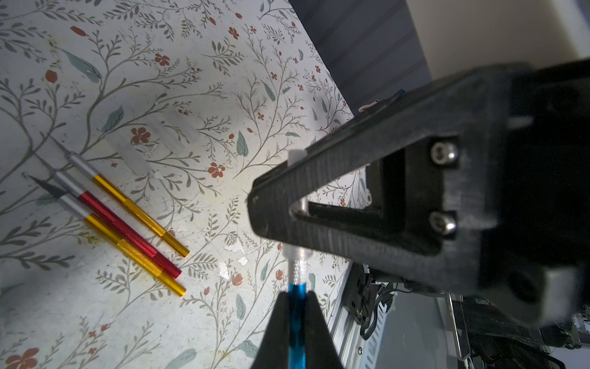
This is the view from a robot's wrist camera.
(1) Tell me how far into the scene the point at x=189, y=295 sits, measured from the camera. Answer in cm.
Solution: about 18.6 centimeters
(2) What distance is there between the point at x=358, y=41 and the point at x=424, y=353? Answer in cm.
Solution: about 65.7 centimeters
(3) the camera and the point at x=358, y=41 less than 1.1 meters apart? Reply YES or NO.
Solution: YES
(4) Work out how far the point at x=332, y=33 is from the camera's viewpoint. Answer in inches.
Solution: about 18.8 inches
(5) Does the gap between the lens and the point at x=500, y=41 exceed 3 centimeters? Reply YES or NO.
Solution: YES
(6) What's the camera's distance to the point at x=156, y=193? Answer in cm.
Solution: about 19.0 centimeters
